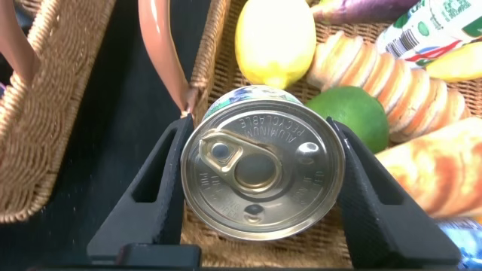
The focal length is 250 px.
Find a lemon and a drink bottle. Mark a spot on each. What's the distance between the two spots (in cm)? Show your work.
Lemon: at (275, 34), depth: about 17.2 cm
Drink bottle: at (429, 22), depth: about 18.4 cm
Offset across the image: about 12.0 cm
Depth offset = 18.4 - 17.2 = 1.2 cm
Distance = sqrt(offset across the image^2 + depth offset^2) = sqrt(12.0^2 + 1.2^2) = 12.1 cm
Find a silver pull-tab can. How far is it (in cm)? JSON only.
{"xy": [263, 173], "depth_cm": 10.5}
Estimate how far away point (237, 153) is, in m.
0.102
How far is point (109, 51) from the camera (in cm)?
21.7
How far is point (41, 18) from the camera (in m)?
0.144
